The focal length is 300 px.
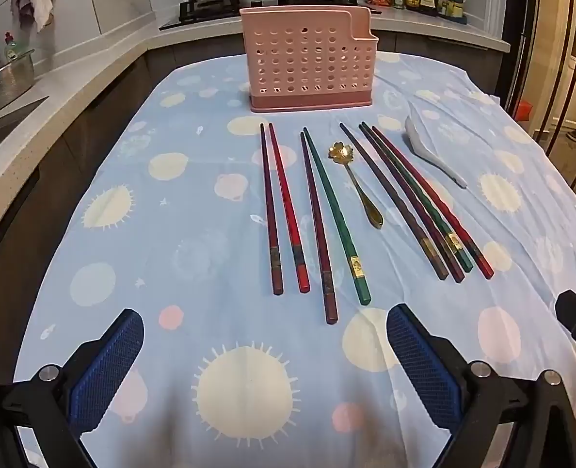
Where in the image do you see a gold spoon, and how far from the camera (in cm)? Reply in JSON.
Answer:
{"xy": [357, 185], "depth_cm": 28.8}

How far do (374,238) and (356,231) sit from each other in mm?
17

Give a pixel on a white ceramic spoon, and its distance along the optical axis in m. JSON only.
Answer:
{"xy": [432, 151], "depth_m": 0.328}

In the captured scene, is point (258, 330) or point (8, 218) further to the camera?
point (8, 218)

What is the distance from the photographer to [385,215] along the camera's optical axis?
0.861 feet

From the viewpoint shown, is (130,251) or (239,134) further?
(239,134)

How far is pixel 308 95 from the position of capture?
38.2cm

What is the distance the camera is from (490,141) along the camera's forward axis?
35.2cm

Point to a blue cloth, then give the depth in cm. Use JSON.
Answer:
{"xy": [214, 246], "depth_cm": 24.3}

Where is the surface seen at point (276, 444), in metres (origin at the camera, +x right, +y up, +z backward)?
(-0.004, -0.125, -0.145)

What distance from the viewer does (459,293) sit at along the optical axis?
0.681 ft

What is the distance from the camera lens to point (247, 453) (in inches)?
5.53

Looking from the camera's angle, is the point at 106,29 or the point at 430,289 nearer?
the point at 430,289

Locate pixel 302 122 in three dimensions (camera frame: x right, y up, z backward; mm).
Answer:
(21, 144, -371)

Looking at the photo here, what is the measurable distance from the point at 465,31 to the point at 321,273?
43.47 inches

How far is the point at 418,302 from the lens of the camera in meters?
0.20

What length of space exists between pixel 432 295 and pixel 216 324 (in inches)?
6.39

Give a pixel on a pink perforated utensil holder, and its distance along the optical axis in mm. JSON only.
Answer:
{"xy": [307, 59], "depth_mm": 343}

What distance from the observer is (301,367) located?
178 mm

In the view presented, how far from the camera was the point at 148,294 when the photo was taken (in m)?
0.21

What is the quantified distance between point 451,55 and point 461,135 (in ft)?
2.45
